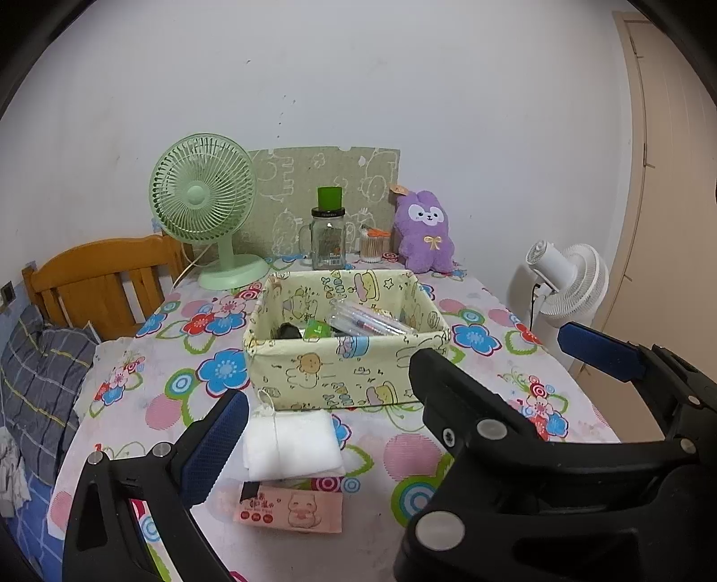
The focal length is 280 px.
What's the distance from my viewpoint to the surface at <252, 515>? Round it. 17 cm.
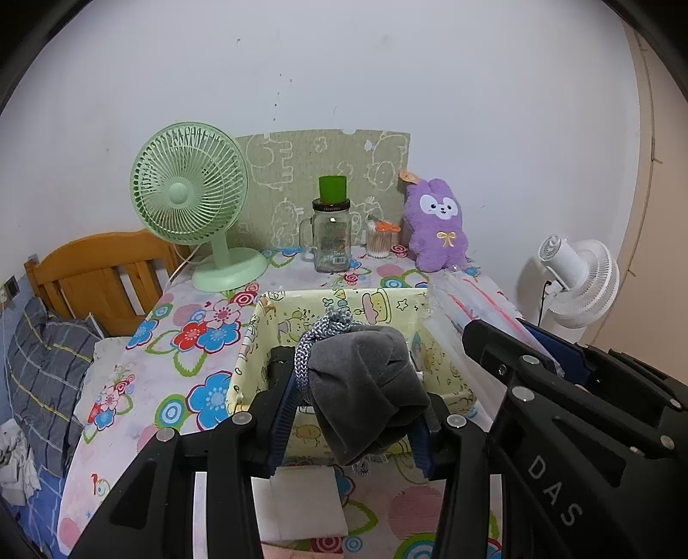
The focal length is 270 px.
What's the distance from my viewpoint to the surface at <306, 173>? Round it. 54 cm.
